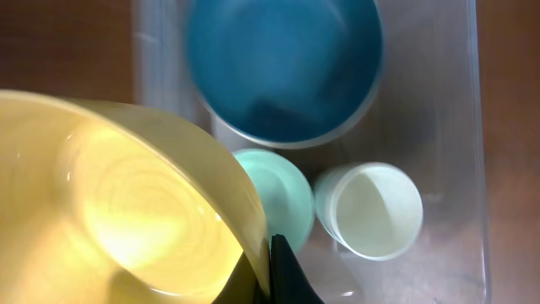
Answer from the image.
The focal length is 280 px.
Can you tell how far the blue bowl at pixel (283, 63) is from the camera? ~12.9in.
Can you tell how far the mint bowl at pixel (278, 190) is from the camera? ~12.3in.
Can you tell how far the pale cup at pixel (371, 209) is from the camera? ~9.3in.
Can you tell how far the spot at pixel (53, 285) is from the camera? ~5.1in.
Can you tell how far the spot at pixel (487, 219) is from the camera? ~15.1in.
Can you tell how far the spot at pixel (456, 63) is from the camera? ~15.4in.
